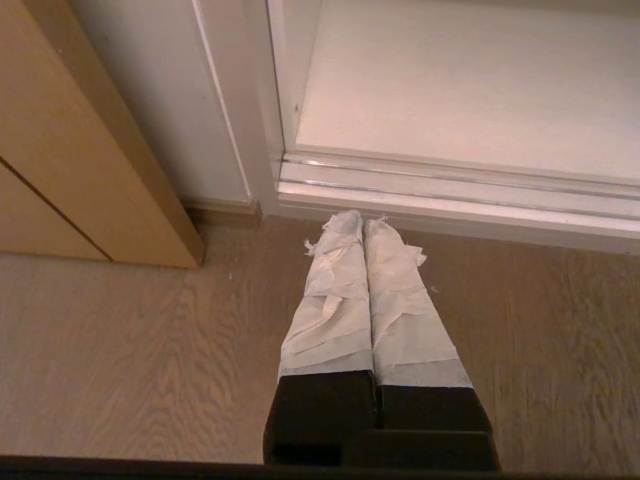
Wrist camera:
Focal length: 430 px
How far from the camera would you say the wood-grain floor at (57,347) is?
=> about 70.1 cm
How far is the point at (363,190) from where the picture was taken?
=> about 75.3 cm
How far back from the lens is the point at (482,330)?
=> about 71.5 cm
